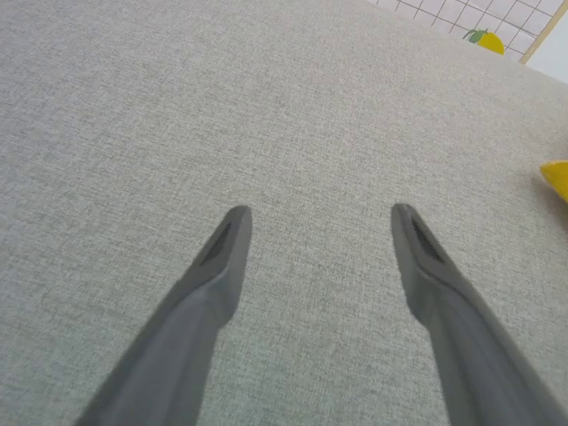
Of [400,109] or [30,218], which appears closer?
[30,218]

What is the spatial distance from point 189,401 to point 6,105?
0.594 feet

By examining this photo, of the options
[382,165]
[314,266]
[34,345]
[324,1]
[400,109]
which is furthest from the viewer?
[324,1]

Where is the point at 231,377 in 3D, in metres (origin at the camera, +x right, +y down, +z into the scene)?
(-0.019, 0.061, 0.136)

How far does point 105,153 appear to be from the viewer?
17.0 centimetres

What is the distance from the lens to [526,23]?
752 mm

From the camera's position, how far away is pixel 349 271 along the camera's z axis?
0.163 m

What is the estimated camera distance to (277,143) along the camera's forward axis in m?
0.194

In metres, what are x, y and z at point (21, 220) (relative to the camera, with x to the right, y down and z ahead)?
(-0.106, 0.003, 0.148)

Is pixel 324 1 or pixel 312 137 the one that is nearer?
pixel 312 137

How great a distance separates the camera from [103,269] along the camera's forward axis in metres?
0.145

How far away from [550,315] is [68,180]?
24.0 cm

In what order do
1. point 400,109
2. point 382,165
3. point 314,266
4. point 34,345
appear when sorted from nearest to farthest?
1. point 34,345
2. point 314,266
3. point 382,165
4. point 400,109

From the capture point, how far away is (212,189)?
0.561ft

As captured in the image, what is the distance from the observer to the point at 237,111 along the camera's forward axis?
201 mm

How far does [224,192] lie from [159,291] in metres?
0.053

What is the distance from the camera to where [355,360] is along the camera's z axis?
146 millimetres

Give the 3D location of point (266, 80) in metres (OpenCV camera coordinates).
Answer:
(-0.011, -0.085, 0.221)

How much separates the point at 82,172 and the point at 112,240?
0.038 metres

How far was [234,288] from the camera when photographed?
0.087 m

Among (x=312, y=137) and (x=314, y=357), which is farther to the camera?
(x=312, y=137)

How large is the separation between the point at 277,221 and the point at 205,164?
1.81 inches
